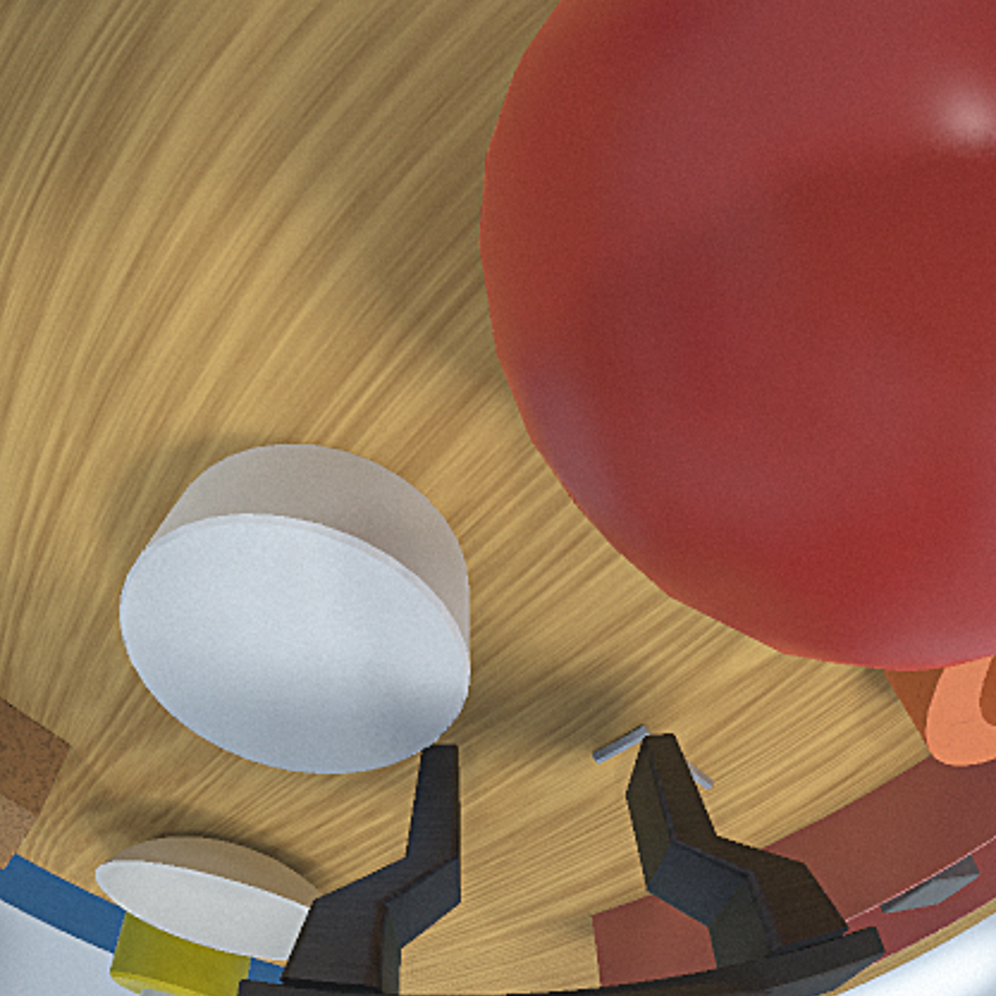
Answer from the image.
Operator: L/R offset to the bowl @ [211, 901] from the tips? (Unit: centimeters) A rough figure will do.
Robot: Left by 11 cm
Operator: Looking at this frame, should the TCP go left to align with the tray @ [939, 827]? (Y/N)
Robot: N
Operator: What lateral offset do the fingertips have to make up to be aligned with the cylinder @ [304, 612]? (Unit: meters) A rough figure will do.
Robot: Left by 0.04 m
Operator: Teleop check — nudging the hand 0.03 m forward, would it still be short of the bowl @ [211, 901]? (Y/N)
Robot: N
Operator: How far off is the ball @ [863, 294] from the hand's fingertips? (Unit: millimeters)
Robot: 110 mm
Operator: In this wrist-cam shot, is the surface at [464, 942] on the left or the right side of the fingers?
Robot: Left
